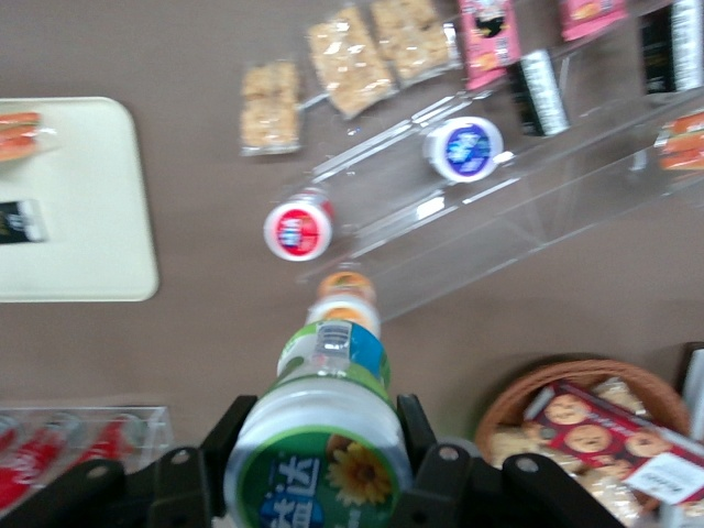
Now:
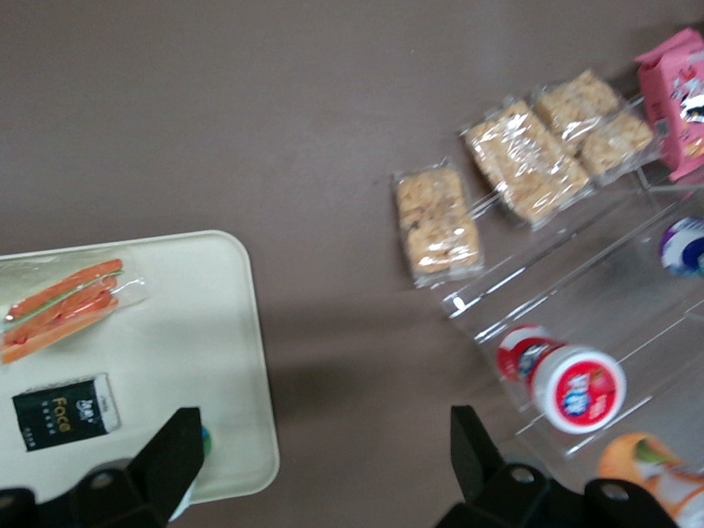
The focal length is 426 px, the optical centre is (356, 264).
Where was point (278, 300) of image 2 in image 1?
[156, 155]
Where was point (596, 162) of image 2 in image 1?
[401, 65]
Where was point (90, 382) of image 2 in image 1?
[15, 203]
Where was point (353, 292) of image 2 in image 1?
[214, 159]
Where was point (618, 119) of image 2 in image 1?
[430, 29]
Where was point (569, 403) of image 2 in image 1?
[284, 237]
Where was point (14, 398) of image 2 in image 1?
out of view
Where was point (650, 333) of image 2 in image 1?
[461, 226]
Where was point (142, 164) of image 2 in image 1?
[49, 35]
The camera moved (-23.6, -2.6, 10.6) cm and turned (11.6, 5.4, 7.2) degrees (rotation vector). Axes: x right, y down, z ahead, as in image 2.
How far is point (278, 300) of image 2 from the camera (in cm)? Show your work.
Same point in image 1: (156, 155)
Lens distortion: small
Corrected for the turn = (156, 155) rotated by (-11.6, -5.4, -7.2) degrees = (103, 269)
Shift in x = 103 - 278 = -175 px
Pixels from centre = 103 - 356 = -253 px
Depth = (focal length * move right - pixels from centre * move ahead) / shift = (426 * (-23.6) - (-253) * 10.6) / (-175) = (-10053.6 - (-2681.8)) / (-175) = -7371.8 / (-175) = 42.1 cm
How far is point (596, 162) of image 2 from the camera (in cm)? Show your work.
Same point in image 1: (401, 65)
Lens distortion: small
Corrected for the turn = (401, 65) rotated by (-11.6, -5.4, -7.2) degrees = (341, 161)
Shift in x = 341 - 596 = -255 px
Pixels from centre = 341 - 356 = -15 px
Depth = (focal length * move right - pixels from centre * move ahead) / shift = (426 * (-23.6) - (-15) * 10.6) / (-255) = (-10053.6 - (-159)) / (-255) = -9894.6 / (-255) = 38.8 cm
